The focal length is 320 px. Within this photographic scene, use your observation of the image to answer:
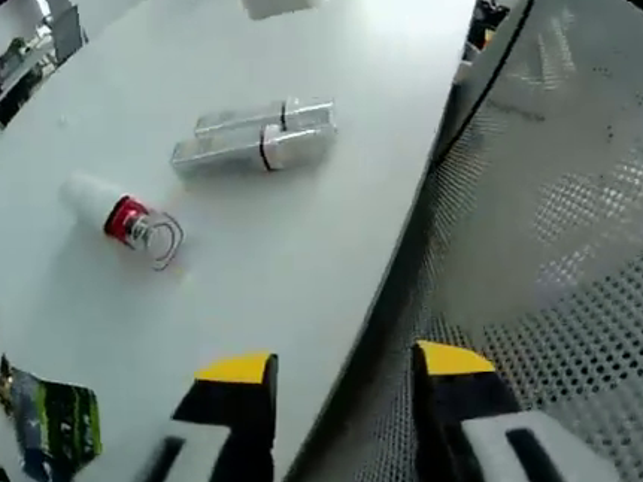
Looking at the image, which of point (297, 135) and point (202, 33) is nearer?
point (297, 135)

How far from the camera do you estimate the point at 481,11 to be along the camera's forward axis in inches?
18.40

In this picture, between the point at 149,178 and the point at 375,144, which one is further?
the point at 149,178

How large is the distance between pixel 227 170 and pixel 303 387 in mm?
167

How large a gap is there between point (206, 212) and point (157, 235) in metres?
0.043

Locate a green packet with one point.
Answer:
(52, 426)

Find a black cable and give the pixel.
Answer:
[503,61]

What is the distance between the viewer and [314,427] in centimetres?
15.3

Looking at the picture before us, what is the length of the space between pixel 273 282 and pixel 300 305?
0.077ft

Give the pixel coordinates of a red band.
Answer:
[117, 212]

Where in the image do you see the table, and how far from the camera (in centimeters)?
(311, 41), 33.9 centimeters

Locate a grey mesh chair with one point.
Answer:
(609, 220)

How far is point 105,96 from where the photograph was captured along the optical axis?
1.293 feet

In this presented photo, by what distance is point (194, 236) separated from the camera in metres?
0.224

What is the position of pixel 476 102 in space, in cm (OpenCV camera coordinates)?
(12.9, -11.3, 22.0)

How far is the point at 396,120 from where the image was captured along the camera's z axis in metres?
0.246

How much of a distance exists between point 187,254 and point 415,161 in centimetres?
18.3

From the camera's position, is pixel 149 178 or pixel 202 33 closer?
pixel 149 178

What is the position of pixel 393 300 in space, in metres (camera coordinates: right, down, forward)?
(0.043, 0.037, 0.185)

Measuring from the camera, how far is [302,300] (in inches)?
7.43

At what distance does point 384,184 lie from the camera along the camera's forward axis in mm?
218

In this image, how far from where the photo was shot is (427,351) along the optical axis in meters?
0.103
